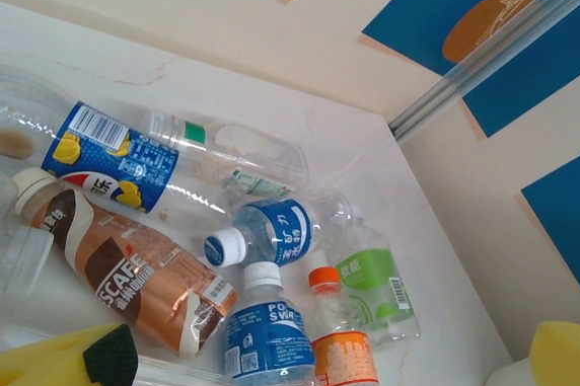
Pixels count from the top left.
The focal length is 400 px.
Getting the blue-labelled bottle at (269, 352) to the lemon bottle at (55, 134) means moving it which way on screen, right or left?

left

Which way in the image should the gripper move, vertically, to back off from the blue-labelled bottle at (269, 352)? Reply with up or down.

up

In the photo, compared with the lemon bottle at (55, 134), is the blue-labelled bottle at (269, 352) down or up?

down

